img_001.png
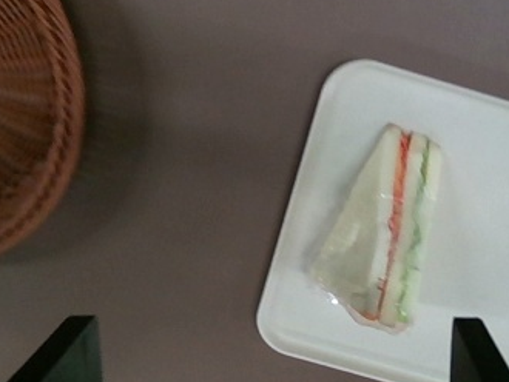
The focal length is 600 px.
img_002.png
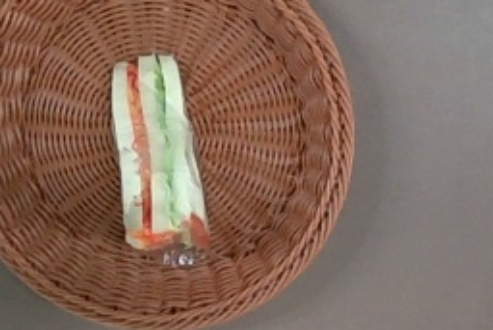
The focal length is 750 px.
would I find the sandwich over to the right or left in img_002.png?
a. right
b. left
b. left
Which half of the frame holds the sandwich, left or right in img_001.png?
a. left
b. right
b. right
